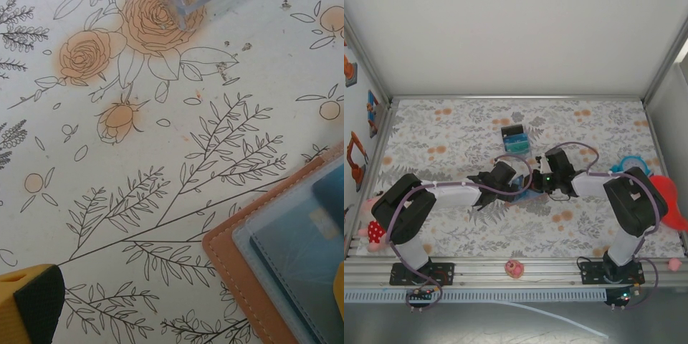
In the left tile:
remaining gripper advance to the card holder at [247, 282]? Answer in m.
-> 0.009 metres
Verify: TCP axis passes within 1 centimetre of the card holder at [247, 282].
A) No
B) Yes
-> A
